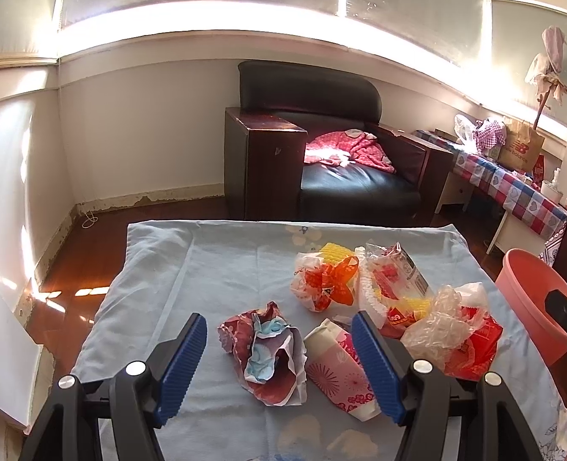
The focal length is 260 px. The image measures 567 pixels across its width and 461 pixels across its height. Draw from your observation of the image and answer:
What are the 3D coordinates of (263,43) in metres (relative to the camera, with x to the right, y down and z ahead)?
(-0.099, -0.963, 1.082)

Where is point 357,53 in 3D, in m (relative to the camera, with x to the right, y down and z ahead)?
(0.432, -1.042, 1.227)

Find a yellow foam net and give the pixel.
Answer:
(337, 251)

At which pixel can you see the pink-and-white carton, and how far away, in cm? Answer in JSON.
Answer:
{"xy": [339, 369], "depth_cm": 16.8}

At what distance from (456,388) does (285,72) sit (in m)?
1.366

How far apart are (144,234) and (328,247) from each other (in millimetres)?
244

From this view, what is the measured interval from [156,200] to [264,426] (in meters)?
1.504

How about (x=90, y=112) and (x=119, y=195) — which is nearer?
(x=90, y=112)

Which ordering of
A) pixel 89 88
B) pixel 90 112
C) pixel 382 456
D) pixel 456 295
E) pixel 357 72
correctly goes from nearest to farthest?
1. pixel 382 456
2. pixel 456 295
3. pixel 89 88
4. pixel 90 112
5. pixel 357 72

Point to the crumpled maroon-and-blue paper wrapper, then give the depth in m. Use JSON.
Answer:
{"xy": [268, 358], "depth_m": 0.176}

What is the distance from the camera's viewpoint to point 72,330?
2.100ft

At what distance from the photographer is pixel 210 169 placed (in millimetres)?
1444

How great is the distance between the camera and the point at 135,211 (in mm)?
1339

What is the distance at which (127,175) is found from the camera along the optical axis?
1.289 m

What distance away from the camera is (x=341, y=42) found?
1190 millimetres

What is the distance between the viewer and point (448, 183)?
61.77 inches

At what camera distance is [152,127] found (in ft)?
3.895

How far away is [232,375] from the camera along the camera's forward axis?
0.188 m

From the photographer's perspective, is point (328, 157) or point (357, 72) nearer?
point (328, 157)

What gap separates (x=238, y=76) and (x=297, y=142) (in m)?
0.742

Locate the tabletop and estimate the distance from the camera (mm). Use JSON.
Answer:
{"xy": [215, 267], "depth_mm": 297}
